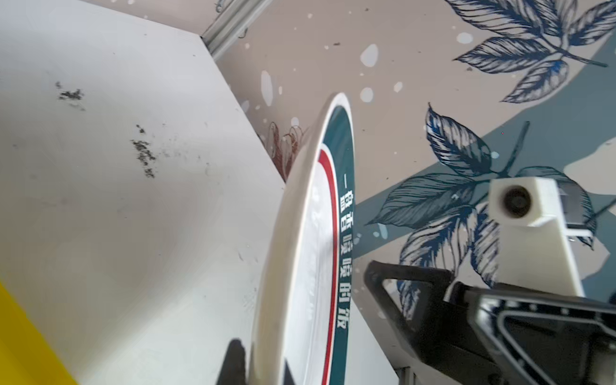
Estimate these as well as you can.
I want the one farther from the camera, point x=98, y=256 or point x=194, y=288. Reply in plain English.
Looks like point x=194, y=288.
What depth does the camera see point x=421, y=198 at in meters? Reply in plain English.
Roughly 0.591 metres.
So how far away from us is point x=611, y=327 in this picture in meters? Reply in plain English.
That's 0.189 metres.
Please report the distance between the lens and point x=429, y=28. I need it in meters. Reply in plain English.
The camera is 0.526 metres from point x=429, y=28.
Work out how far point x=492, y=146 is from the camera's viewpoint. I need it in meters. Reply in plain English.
0.538 metres, roughly.
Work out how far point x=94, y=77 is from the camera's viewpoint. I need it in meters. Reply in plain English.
Estimated at 0.320 metres.
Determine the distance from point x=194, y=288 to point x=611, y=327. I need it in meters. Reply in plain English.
I'd say 0.293 metres.
